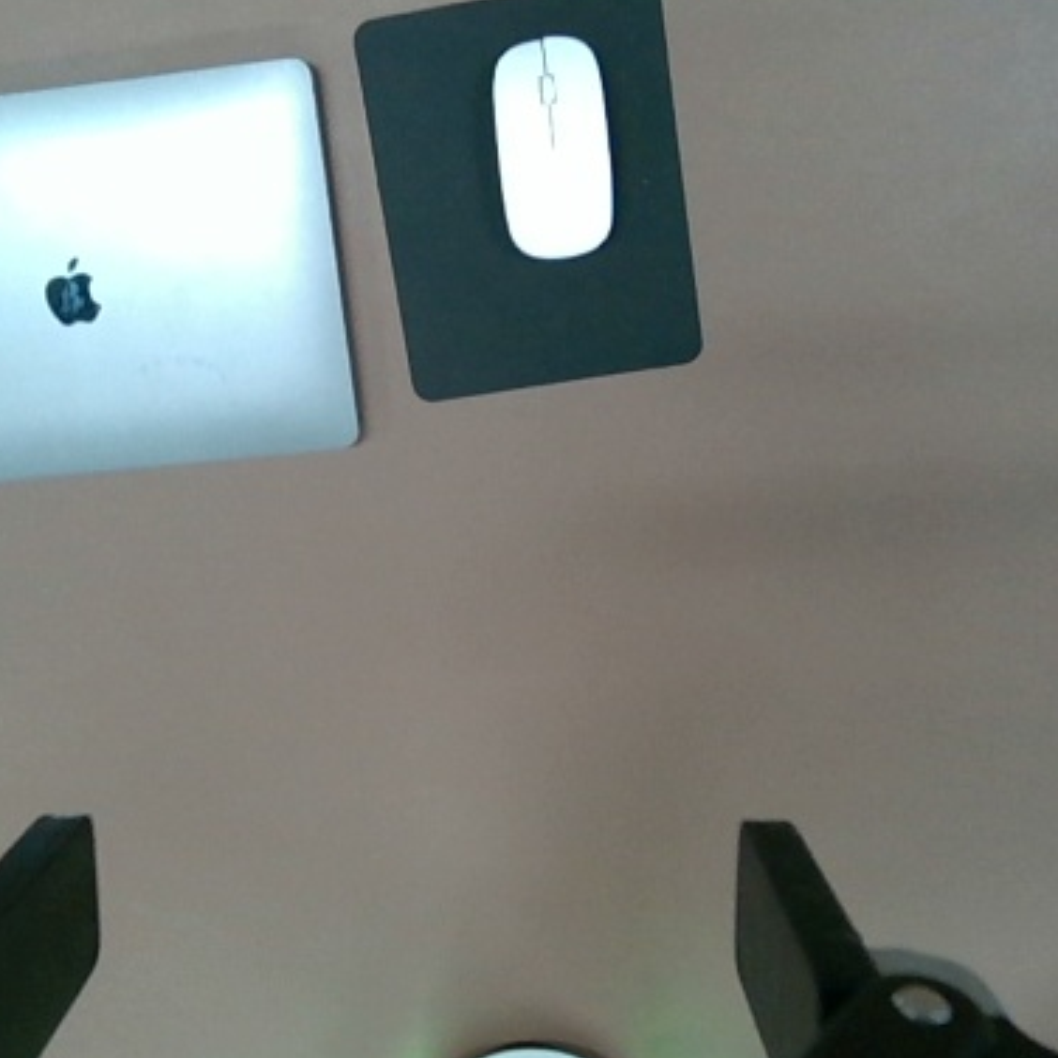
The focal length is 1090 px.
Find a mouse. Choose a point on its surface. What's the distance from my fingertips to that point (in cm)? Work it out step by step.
Where the fingertips would meet: pixel (416, 877), depth ~ 16.4 cm
Mouse: pixel (547, 80), depth ~ 56.3 cm
Ahead = object depth - fingertip depth = 56.3 - 16.4 = 39.9 cm
Right of the fingertips ~ 4.3 cm
Down from the fingertips ~ -26.1 cm
Distance = sqrt(ahead**2 + right**2 + down**2) = sqrt(39.9**2 + 4.3**2 + (-26.1)**2) = 47.9 cm
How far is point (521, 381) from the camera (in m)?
0.620
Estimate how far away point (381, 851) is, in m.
0.688
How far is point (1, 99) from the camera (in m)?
0.591
